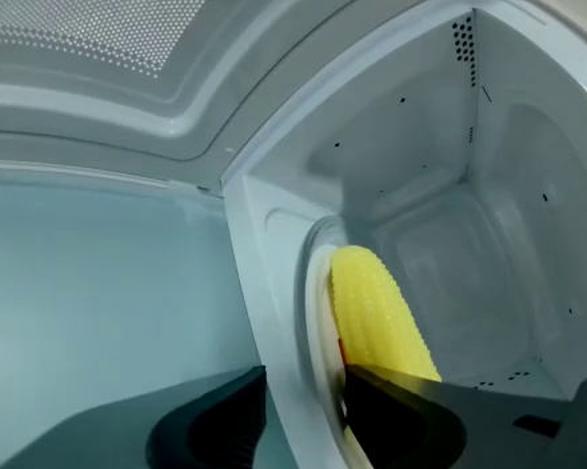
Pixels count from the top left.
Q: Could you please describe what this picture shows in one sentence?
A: A dark two-fingered gripper is in front of an open microwave that holds a yellow ear of corn on a white plate.
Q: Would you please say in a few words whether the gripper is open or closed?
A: The gripper is open.
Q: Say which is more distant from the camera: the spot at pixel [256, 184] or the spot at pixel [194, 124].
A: the spot at pixel [256, 184]
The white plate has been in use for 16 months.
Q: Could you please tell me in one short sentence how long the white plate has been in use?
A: The white plate has been in use for 16 months.
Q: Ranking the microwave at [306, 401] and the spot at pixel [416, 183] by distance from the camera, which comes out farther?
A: the spot at pixel [416, 183]
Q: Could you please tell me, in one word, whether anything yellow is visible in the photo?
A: Yes
